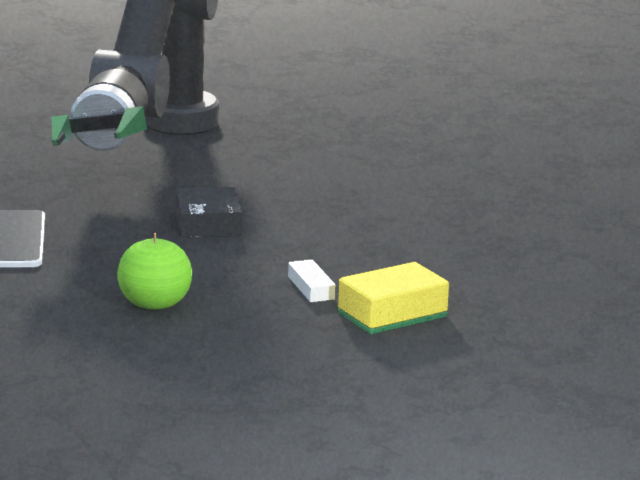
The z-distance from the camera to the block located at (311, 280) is 2.2 metres.
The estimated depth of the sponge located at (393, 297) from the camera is 2.1 metres.
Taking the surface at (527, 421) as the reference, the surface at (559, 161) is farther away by 0.7 metres.
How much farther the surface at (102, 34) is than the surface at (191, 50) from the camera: 0.4 metres.
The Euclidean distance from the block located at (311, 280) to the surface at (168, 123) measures 0.5 metres.
